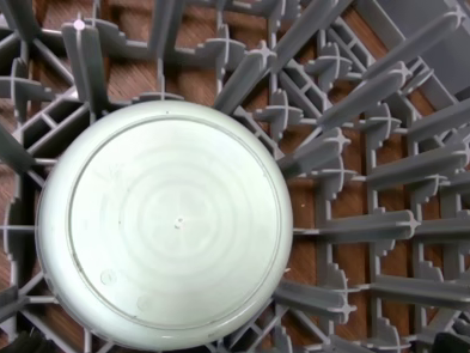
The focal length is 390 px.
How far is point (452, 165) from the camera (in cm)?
21.4
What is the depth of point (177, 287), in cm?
14.5
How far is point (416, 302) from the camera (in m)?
0.220
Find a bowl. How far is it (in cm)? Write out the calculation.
Pixel: (165, 225)
Edges: (38, 226), (292, 226)
Apparent span = 292 − 38 = 254 px
Real span ≈ 9.6 cm
Depth = focal length × real span ÷ apparent span = 390 × 9.6 ÷ 254 = 14.7 cm
